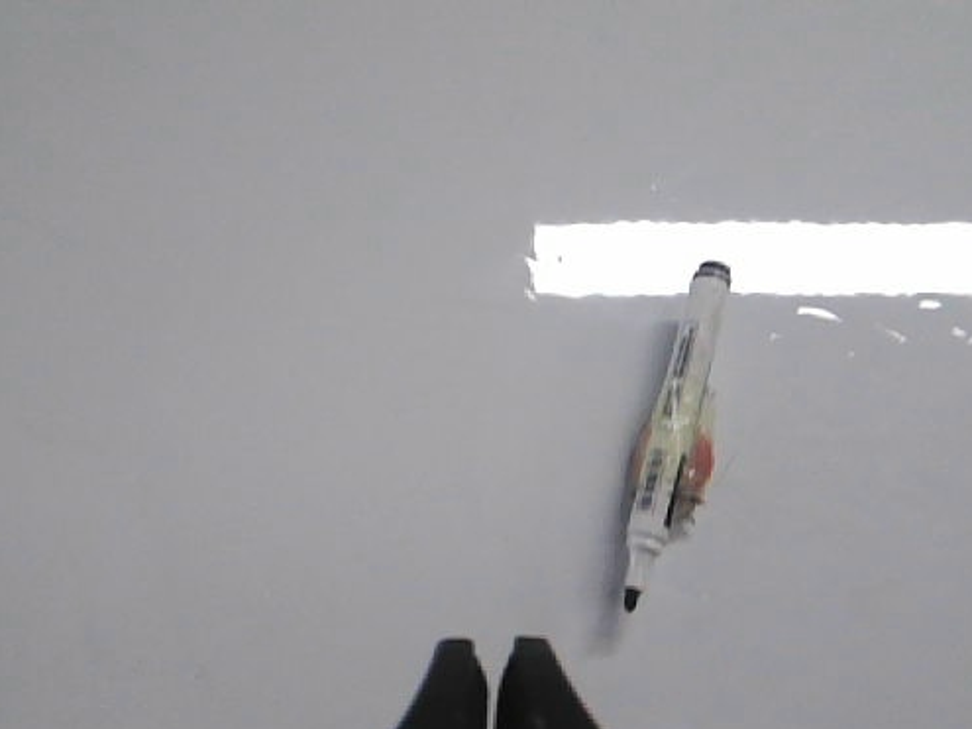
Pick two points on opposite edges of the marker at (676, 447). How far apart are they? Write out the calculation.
Actual size ≈ 13.3 cm
Opposite edges: (628, 610), (729, 273)
Size in pixels = √((729 − 628)² + (610 − 273)²) = 352 px
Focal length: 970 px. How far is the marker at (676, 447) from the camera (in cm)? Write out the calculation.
Distance = focal length × actual size ÷ size in pixels = 970 × 13.3 ÷ 352 = 36.7 cm
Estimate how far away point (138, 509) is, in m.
0.35
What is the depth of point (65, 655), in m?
0.33
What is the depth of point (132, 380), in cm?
36.4
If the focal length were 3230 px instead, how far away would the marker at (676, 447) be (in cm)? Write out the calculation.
Distance = focal length × actual size ÷ size in pixels = 3230 × 13.3 ÷ 352 = 122.0 cm
